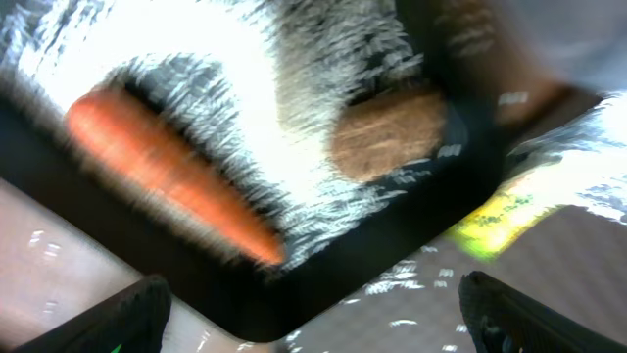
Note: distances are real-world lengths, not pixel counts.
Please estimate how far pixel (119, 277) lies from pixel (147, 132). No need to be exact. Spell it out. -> twelve centimetres
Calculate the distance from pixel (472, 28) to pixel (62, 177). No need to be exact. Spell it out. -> twenty-three centimetres
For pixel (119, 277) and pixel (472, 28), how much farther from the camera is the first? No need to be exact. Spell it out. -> five centimetres
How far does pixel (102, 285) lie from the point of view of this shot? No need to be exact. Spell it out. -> twenty-two centimetres
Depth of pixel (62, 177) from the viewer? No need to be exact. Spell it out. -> sixteen centimetres
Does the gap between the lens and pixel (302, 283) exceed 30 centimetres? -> no
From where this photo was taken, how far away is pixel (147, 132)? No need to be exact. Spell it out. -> fifteen centimetres
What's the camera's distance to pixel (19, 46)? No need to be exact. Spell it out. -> fifteen centimetres
